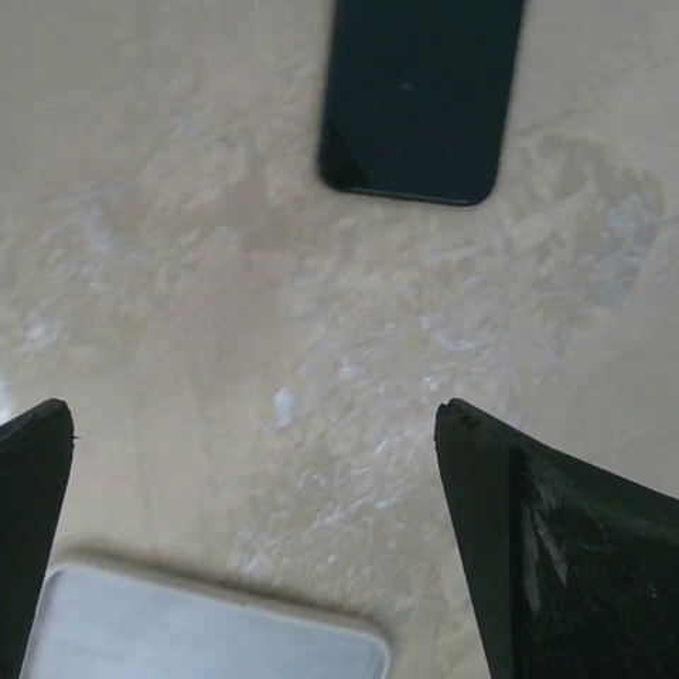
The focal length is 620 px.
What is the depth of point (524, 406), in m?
0.260
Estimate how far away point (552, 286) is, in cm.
25.3
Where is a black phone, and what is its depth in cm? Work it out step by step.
Pixel: (422, 62)
Edges: (328, 84), (506, 104)
Apparent span = √((506 - 328)² + (104 - 84)²) = 179 px
Real span ≈ 7.0 cm
Distance = focal length × real span / apparent span = 620 × 7.0 / 179 = 24.2 cm
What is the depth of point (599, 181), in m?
0.249
